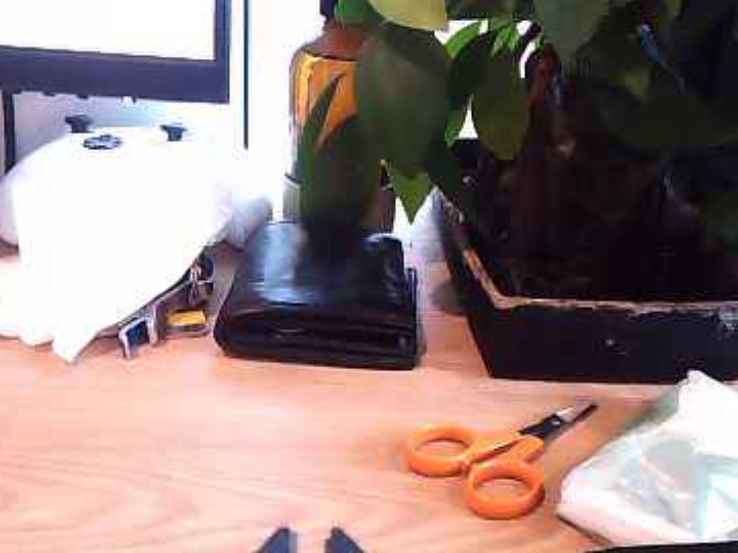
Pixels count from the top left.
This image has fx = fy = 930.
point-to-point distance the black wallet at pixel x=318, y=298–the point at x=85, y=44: 14.9 cm.
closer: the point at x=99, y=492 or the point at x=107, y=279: The point at x=99, y=492.
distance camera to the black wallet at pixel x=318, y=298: 42.4 cm.
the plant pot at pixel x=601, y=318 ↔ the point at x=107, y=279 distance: 22.2 cm.
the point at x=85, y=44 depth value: 40.1 cm.
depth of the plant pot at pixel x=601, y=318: 40.5 cm.
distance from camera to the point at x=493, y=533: 32.8 cm.
